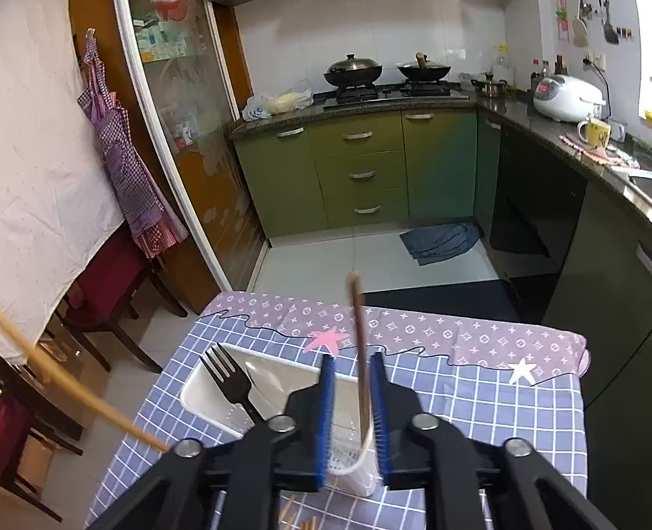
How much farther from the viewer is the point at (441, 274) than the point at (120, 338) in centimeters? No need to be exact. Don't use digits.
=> thirty-three centimetres
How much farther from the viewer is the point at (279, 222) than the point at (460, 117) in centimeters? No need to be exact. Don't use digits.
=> fifty-two centimetres
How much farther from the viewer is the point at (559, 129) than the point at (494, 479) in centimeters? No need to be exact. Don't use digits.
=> seventy-four centimetres
